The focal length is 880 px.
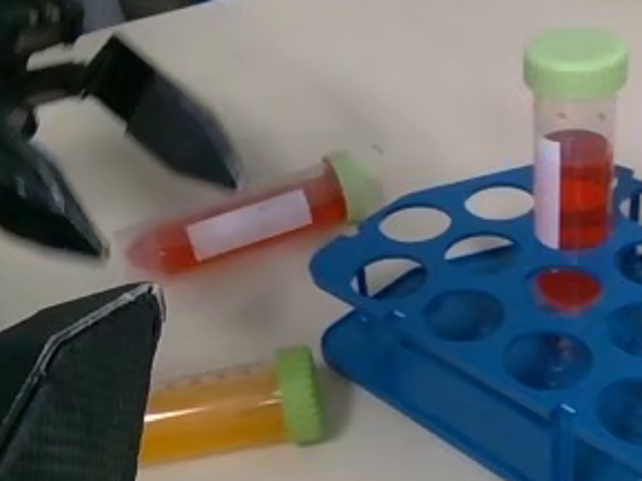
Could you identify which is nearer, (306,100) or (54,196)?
(54,196)

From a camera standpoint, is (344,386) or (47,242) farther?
(344,386)

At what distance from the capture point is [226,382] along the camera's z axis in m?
0.31

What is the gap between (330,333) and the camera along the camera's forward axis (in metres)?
0.35

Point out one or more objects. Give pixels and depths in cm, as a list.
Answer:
- red tube [249,222]: 39.7 cm

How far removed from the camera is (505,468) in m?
0.28

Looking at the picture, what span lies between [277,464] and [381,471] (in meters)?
0.04

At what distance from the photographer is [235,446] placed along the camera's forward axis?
0.31m

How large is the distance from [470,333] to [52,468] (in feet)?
0.78

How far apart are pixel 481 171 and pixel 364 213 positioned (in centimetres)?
6.7

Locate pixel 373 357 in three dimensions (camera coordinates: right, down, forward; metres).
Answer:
(0.020, 0.045, 0.331)

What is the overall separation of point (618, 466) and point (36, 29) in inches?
8.75

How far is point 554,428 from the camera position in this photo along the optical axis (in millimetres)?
251

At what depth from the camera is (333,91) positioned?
545mm

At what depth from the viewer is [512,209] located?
39.6 centimetres

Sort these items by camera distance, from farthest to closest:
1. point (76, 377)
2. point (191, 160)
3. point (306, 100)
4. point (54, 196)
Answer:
point (306, 100) → point (191, 160) → point (54, 196) → point (76, 377)

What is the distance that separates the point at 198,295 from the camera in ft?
1.29

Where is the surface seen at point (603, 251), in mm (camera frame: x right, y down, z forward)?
(102, 4, 309)
